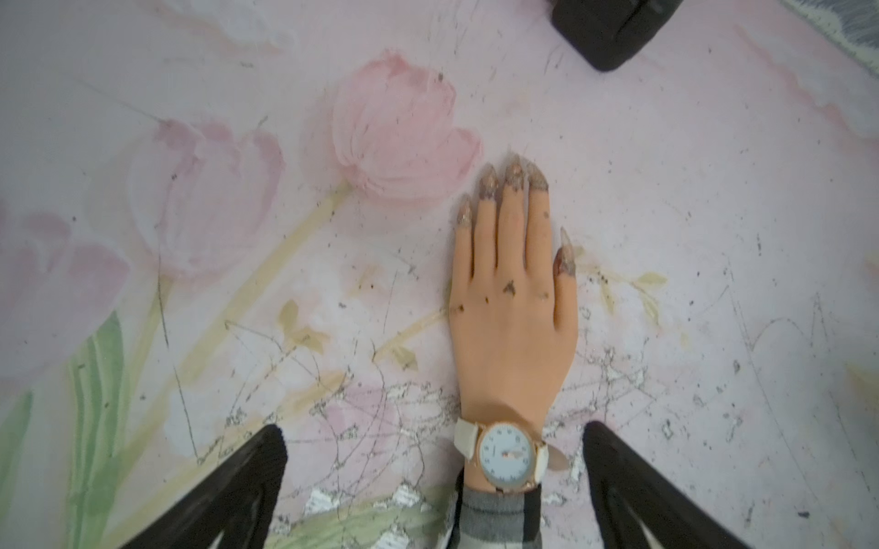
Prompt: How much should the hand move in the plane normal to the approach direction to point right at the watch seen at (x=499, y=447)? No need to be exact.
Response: right 0.04 metres, down 0.07 metres

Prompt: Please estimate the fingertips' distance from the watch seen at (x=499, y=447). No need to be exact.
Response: ~0.10 metres

